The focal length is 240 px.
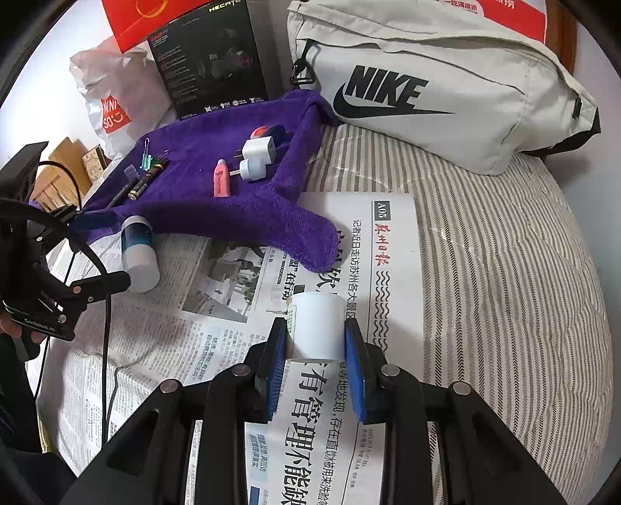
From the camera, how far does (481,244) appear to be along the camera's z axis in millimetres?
164

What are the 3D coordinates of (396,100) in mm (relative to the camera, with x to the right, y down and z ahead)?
(84, -170, 196)

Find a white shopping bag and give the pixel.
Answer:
[117, 97]

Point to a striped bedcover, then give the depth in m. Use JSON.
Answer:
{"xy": [505, 272], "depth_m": 0.149}

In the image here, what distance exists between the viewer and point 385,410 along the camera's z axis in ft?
0.214

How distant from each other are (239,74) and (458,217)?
1.308 ft

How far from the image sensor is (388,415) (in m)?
0.064

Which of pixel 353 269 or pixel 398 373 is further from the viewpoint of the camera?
pixel 353 269

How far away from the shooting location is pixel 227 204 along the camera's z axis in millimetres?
166

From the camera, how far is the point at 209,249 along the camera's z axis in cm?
19.3

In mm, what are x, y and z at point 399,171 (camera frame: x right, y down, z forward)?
(85, -94, 219)

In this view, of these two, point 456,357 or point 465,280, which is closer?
point 456,357

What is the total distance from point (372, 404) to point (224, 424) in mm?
46

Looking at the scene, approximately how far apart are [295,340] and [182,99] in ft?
1.631

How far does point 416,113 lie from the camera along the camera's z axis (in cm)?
19.4

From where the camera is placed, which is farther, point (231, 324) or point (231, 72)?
point (231, 72)

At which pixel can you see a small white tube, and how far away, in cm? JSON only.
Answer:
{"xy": [317, 327], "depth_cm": 10.4}

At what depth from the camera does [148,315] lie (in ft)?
0.540

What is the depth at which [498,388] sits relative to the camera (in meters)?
0.108

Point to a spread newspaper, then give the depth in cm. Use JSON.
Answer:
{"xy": [217, 350], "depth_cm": 14.5}
